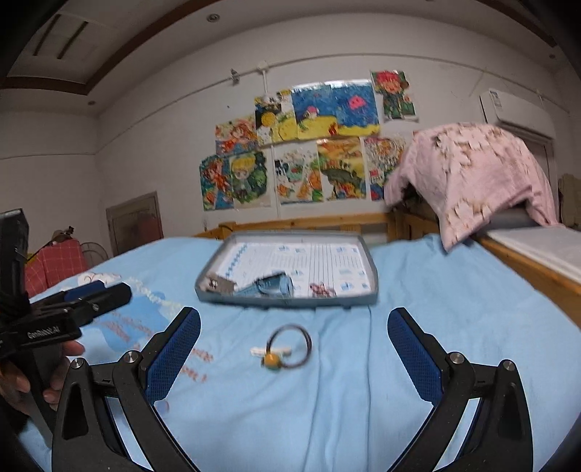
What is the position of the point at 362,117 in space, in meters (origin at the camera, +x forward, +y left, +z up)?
(1.105, -0.407, 0.747)

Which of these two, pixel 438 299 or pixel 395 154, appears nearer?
pixel 438 299

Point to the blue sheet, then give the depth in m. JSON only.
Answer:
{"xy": [436, 309], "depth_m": 0.254}

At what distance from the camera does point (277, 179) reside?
1.305 meters

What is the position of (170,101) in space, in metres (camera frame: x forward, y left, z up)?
(1.328, 0.992, 1.159)

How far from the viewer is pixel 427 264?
0.393m

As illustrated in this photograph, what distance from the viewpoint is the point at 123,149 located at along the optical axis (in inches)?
60.24

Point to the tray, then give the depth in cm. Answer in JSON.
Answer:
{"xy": [372, 269], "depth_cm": 43.0}

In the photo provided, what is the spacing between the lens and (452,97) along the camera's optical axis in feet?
2.986

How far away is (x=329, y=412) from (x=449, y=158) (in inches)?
23.86

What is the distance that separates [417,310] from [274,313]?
0.233 m

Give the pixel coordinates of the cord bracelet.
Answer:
(289, 347)

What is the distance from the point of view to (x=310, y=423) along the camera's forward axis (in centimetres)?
14.7

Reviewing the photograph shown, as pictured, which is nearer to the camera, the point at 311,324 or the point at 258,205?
the point at 311,324

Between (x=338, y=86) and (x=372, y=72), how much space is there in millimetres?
254

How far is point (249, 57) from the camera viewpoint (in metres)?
1.133

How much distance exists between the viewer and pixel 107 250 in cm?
187.3

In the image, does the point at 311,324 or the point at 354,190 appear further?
the point at 354,190

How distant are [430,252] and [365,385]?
36.5 centimetres

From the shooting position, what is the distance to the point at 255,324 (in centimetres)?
34.7
